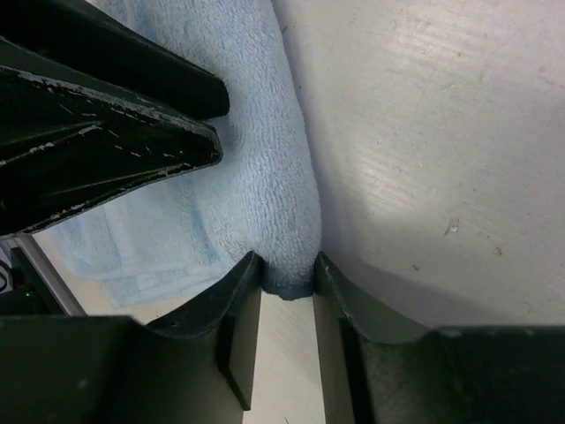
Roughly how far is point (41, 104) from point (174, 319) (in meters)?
0.073

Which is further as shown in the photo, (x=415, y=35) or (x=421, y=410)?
(x=415, y=35)

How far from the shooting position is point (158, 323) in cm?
7.3

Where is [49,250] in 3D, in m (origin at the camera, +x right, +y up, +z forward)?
(-0.284, -0.039, 0.407)

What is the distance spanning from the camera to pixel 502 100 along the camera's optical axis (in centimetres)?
10.0

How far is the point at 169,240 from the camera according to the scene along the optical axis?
20.8cm

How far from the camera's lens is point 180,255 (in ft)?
0.673

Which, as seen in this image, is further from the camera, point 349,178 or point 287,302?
point 287,302

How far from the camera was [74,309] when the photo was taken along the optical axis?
1.276 feet

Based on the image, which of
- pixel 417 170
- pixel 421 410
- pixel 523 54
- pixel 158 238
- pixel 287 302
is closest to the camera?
pixel 421 410

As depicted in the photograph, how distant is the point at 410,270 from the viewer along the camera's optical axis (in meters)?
0.128

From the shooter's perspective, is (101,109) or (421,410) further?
(101,109)

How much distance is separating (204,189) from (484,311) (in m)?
0.125

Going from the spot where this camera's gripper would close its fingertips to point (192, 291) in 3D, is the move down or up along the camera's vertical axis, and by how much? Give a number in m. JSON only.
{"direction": "down", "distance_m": 0.029}

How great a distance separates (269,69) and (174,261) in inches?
5.14

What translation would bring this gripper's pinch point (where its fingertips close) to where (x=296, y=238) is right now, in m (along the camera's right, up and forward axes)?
(0.004, 0.010, -0.013)

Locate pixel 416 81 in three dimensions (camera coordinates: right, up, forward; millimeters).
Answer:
(42, 45, 115)

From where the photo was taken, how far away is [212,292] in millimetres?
97

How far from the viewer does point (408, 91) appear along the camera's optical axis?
0.383ft

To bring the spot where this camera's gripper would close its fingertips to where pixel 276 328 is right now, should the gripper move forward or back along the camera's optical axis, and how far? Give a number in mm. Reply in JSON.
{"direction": "forward", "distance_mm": 31}

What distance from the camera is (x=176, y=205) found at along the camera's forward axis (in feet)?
0.632

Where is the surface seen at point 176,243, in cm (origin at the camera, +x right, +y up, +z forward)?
(-6.7, -1.5, 20.4)

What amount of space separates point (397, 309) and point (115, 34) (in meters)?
0.144

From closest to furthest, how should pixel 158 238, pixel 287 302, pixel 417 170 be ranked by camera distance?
pixel 417 170 → pixel 287 302 → pixel 158 238

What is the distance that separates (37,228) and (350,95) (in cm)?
12.0

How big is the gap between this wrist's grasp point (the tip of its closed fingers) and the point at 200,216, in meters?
0.054

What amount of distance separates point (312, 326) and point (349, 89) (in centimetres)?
10.6
